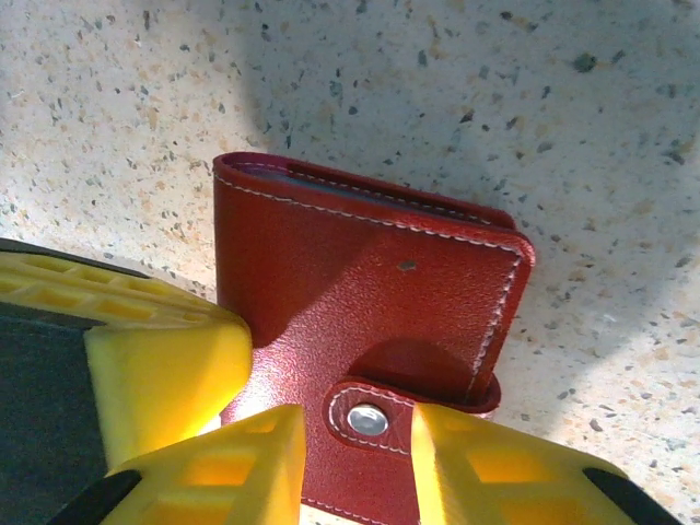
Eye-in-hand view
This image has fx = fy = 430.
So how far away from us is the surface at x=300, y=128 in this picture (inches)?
Roughly 4.2 in.
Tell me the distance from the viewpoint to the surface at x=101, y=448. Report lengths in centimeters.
About 7.6 cm from the camera.
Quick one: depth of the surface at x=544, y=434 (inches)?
4.6 in, roughly.
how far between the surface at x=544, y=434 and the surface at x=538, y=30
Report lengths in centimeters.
They're about 10.0 cm apart.
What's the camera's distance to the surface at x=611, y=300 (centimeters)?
9.5 cm from the camera.
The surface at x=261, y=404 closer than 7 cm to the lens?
no
